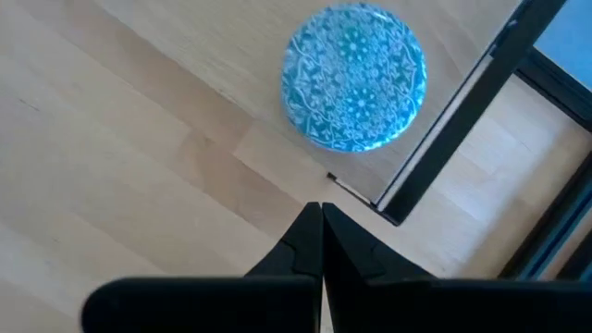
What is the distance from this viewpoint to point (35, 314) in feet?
1.010

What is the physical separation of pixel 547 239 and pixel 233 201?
0.336 meters

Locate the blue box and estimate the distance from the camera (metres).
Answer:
[354,76], 0.124 metres

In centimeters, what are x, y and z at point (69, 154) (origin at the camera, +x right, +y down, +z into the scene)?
(-22.5, -0.9, 29.9)

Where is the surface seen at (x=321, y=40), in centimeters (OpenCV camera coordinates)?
(1.1, -5.1, 12.3)

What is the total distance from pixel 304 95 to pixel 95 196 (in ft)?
0.916

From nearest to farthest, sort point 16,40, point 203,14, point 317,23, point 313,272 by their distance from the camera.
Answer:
point 313,272
point 317,23
point 203,14
point 16,40

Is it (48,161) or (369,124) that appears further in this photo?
(48,161)

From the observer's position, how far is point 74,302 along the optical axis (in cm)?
30.9

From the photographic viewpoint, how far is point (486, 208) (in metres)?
0.324

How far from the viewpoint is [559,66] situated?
0.308 m

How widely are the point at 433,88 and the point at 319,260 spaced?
5.41 inches

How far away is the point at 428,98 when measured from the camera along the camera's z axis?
0.166 meters

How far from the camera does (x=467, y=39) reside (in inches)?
6.50

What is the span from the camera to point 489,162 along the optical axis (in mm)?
320

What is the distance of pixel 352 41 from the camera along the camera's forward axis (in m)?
0.123

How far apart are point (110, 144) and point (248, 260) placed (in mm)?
182

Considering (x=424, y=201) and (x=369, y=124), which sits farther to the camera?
(x=424, y=201)
